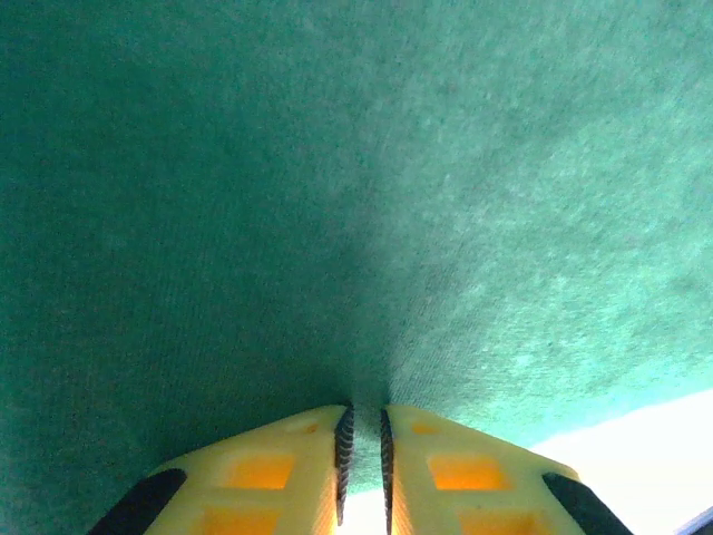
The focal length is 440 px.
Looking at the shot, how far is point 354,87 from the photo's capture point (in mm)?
64

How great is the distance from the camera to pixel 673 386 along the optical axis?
0.548 ft

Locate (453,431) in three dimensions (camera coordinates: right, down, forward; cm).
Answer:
(1.7, 2.9, 7.5)

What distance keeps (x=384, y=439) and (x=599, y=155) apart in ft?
0.262

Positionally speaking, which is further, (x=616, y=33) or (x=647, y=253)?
(x=647, y=253)

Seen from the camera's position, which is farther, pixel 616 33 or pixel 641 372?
pixel 641 372

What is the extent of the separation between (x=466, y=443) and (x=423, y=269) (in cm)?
3.3

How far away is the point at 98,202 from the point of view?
0.202 ft

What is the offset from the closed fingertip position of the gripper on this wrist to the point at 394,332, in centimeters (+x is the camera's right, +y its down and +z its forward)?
(0.7, -2.0, 0.3)

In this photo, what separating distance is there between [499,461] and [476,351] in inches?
1.76

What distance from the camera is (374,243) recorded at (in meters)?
0.079

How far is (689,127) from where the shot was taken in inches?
4.10

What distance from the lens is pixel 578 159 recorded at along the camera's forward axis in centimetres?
9.7

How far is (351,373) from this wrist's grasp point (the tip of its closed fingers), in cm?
1.1

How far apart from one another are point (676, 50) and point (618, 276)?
0.057m

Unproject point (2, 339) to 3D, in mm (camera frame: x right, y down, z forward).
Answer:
(-53, 11, 64)

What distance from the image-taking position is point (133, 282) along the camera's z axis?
69 mm

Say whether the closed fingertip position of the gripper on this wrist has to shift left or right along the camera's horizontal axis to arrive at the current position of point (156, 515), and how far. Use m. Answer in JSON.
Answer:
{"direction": "left", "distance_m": 0.026}

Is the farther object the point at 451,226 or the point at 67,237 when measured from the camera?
the point at 451,226

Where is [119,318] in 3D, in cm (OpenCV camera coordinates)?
(-3.9, 0.8, 7.1)

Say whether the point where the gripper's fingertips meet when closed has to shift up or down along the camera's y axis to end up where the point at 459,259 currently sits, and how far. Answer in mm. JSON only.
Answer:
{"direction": "up", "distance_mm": 36}

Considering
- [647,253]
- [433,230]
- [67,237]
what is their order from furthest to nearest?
[647,253]
[433,230]
[67,237]

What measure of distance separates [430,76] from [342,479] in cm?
7.9

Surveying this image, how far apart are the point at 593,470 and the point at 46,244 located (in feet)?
0.652

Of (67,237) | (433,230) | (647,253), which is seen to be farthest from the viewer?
(647,253)

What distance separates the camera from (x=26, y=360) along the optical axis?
6.7cm

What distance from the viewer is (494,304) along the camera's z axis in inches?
4.05
